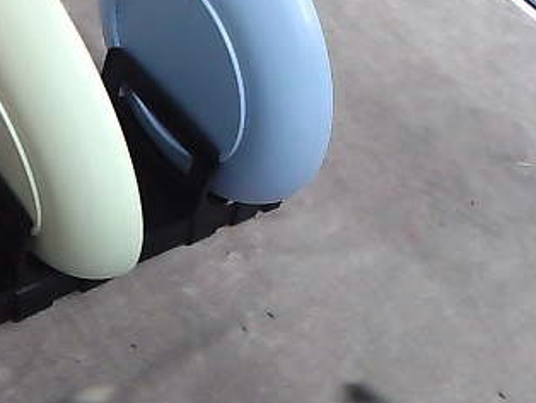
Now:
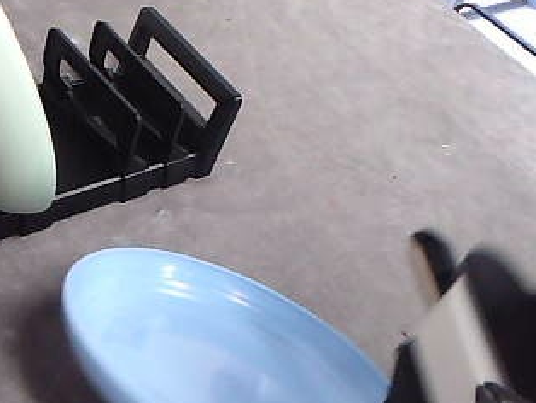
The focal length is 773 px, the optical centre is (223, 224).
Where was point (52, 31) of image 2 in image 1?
[113, 50]
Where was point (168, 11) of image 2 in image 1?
hidden
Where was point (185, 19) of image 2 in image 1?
hidden
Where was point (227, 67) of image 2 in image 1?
hidden
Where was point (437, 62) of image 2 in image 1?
[504, 64]
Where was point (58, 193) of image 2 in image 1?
hidden
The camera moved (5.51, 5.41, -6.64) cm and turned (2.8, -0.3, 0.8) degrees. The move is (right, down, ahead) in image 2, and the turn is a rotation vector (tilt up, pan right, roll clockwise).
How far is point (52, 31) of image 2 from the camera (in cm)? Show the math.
Match in image 1: (113, 50)
Lens distortion: small
Corrected for the turn = (113, 50) rotated by (-2.8, 0.3, -0.8) degrees = (116, 91)
Parallax in x = 116 − 52 = 64 px
Pixels from centre = 116 − 223 = -107 px
Depth = (focal length × move right − pixels from centre × move ahead) ÷ parallax = (773 × 5.51 − (-107) × (-6.64)) ÷ 64 = (4259.23 − 710.48) ÷ 64 = 3548.75 ÷ 64 = 55.4 cm
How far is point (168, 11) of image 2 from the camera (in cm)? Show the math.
Match in image 1: hidden, so can't triangulate
Estimated depth ≈ 78.3 cm
